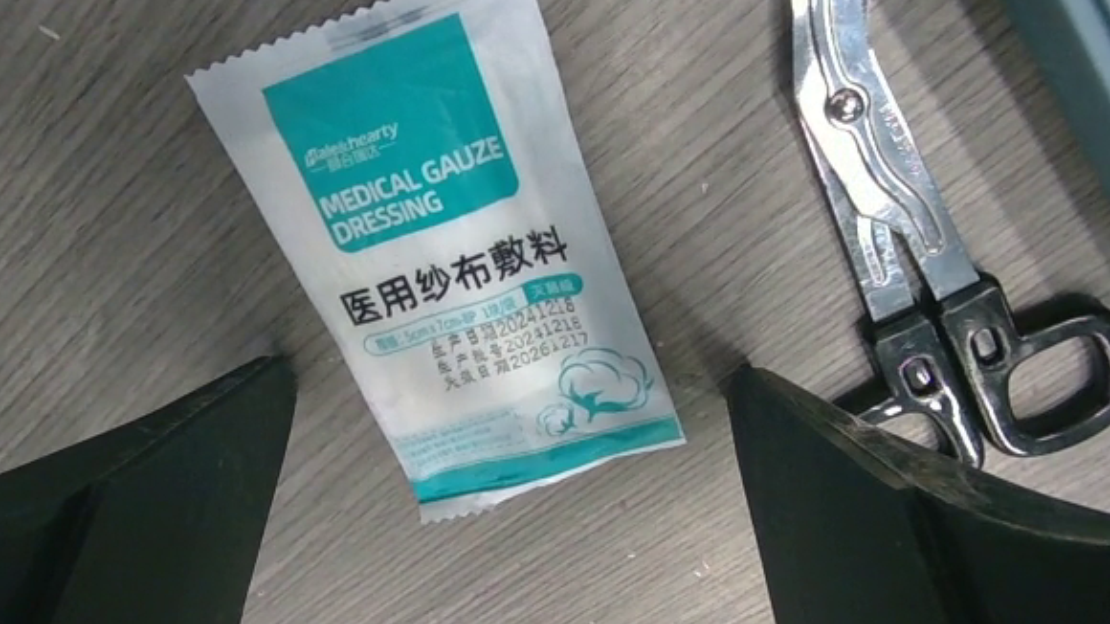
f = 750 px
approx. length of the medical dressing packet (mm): 99
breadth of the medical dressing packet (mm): 56
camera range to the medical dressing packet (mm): 129
